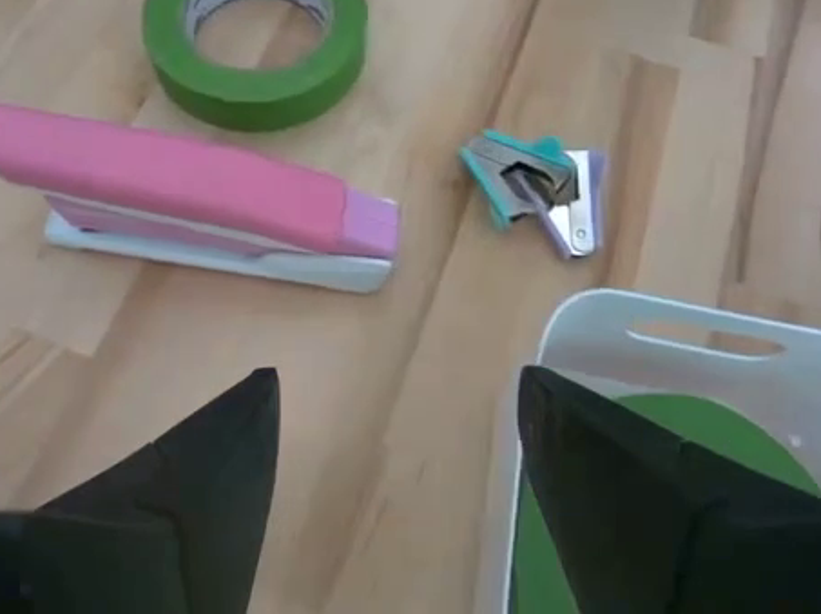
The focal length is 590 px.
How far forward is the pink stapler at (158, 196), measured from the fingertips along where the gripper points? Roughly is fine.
13cm forward.
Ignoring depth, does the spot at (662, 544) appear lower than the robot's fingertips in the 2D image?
Yes.
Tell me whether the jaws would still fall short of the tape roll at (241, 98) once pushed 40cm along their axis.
No.
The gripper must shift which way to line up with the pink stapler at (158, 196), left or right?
Looks like left.
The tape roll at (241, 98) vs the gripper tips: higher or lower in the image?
The tape roll at (241, 98) is higher in the image.
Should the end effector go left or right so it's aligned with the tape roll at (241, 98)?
It's left for the tape roll at (241, 98).
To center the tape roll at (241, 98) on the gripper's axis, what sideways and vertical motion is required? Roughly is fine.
Shift 7cm left and 4cm up.
